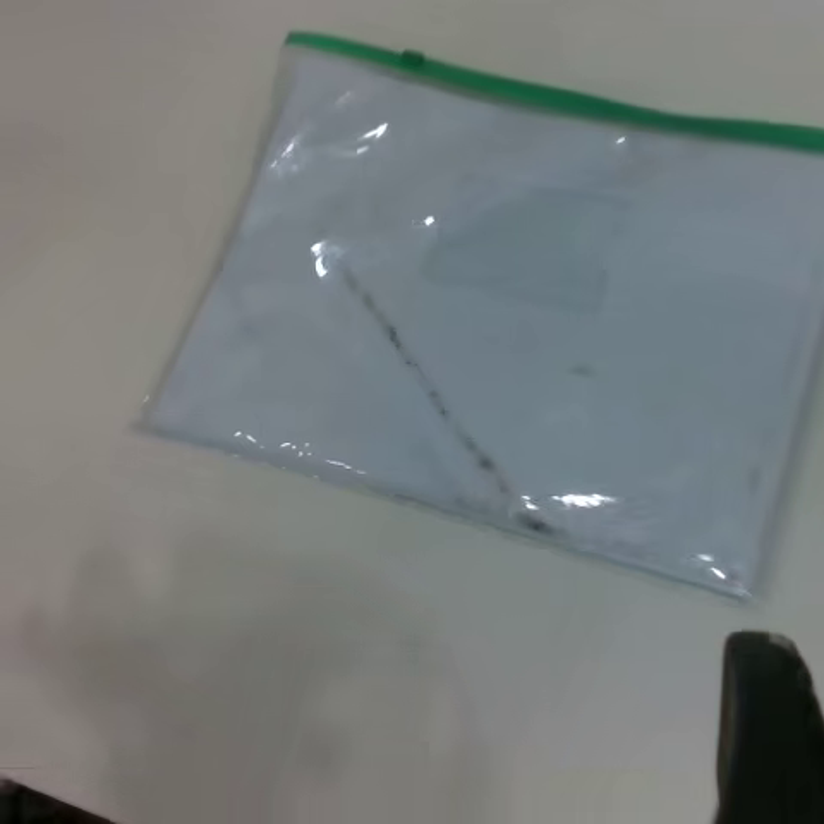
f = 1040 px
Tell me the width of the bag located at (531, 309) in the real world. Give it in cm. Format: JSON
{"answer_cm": 30.5}
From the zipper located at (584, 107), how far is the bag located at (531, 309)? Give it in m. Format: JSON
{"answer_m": 0.116}
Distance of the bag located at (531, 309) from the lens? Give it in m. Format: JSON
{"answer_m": 0.497}
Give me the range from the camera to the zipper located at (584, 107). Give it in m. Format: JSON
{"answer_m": 0.534}
